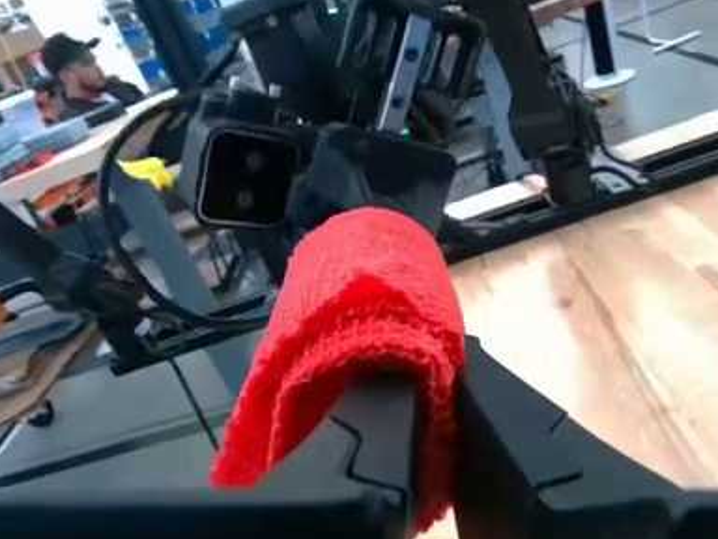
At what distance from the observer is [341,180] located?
0.756 ft

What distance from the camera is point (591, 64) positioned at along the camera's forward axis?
137.01 inches

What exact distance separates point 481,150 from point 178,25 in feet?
8.727

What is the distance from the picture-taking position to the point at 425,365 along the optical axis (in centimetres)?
8.9

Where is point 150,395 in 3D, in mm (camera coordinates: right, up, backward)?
(-792, -480, -2335)

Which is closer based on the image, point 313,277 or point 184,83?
point 313,277

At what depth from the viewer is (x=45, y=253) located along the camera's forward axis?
734mm

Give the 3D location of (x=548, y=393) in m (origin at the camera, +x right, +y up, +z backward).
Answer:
(0.154, -0.100, -0.489)

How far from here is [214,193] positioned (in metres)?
0.266

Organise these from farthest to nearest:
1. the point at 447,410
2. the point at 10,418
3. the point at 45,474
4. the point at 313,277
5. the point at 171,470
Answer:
the point at 45,474
the point at 171,470
the point at 10,418
the point at 313,277
the point at 447,410

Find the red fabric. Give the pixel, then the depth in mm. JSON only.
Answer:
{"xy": [348, 315], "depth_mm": 97}

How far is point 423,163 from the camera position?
237 millimetres

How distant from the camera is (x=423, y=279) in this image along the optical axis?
0.344ft

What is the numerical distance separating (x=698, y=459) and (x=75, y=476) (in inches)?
83.36

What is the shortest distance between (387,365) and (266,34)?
0.251m

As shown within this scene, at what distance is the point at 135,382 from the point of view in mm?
2477

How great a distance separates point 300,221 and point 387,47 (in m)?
0.081

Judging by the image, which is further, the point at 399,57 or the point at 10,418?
the point at 10,418
